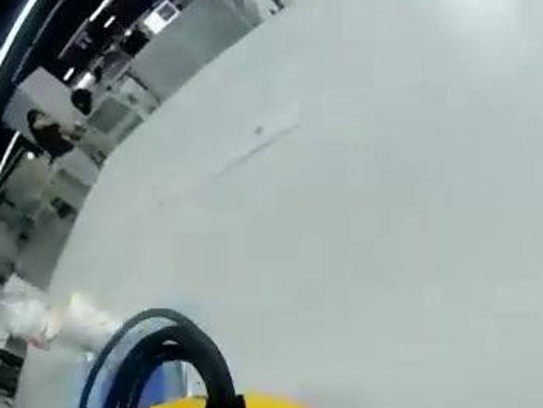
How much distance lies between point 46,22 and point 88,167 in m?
2.861

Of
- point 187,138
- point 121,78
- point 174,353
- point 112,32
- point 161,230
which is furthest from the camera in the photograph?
point 121,78

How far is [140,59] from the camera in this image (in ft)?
3.484

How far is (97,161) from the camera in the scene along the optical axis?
3.430 metres

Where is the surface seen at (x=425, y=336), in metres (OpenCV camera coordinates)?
(0.090, 0.070, 0.157)

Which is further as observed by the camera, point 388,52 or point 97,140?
point 97,140

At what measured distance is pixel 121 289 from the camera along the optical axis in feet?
1.350

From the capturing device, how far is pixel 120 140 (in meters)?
2.921

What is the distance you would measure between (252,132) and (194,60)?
0.784 metres

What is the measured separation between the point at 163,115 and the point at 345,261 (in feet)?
2.599

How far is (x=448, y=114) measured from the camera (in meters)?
0.241

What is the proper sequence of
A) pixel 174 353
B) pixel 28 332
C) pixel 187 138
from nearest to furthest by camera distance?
pixel 174 353
pixel 28 332
pixel 187 138

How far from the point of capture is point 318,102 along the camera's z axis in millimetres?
379

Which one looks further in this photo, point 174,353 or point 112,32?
point 112,32

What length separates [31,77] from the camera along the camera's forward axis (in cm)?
363.4

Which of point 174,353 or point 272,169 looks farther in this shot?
point 272,169

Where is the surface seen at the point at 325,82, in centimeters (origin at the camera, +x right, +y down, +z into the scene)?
(7.4, -15.8, 39.7)

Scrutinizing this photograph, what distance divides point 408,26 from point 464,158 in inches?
10.04

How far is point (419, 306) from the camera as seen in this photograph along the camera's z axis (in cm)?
17.1

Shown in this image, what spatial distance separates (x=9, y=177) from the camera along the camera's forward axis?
3871mm

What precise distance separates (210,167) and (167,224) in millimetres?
100

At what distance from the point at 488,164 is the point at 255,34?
0.749 metres

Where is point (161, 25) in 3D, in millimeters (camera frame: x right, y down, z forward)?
(-1061, -1952, 2949)
